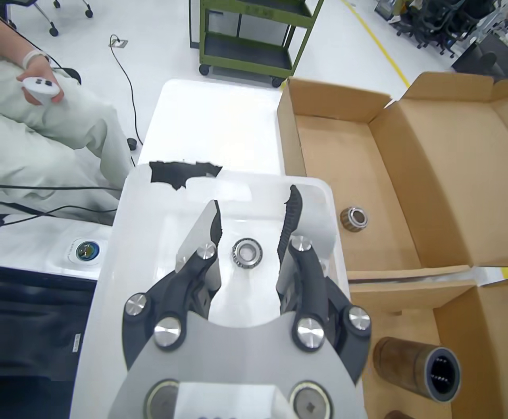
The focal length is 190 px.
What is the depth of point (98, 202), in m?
0.535
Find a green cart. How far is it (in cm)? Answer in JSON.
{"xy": [250, 59], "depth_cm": 121.7}
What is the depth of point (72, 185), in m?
0.428
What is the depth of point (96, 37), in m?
1.329
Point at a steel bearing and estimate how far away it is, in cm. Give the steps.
Location: (247, 252)
Edges: (232, 253), (262, 253)
Size in pixels = 262 − 232 = 30 px
Actual size ≈ 3.9 cm
Distance from the camera = focal length × actual size ÷ size in pixels = 190 × 3.9 ÷ 30 = 24.7 cm
